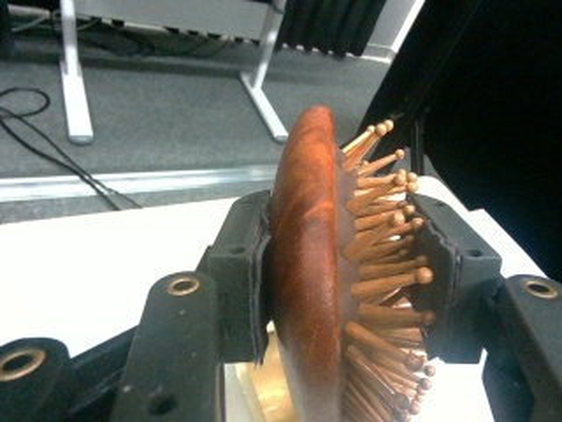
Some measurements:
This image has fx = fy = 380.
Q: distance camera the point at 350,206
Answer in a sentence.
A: Seen from the camera, the point at 350,206 lies at a depth of 9.9cm.
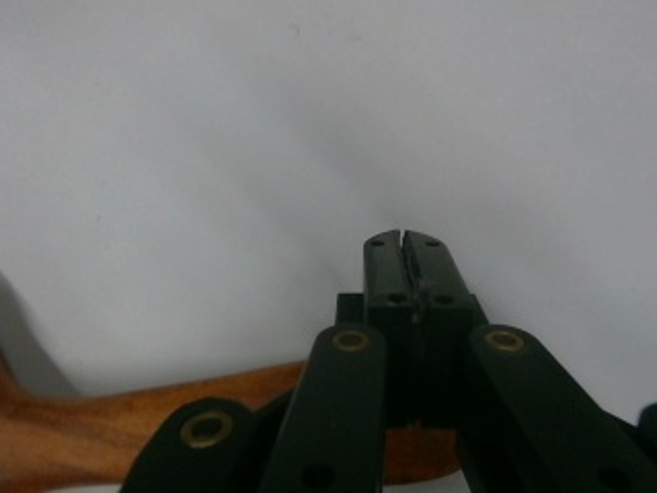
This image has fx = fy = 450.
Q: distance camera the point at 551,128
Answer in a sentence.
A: Seen from the camera, the point at 551,128 lies at a depth of 14.4cm.
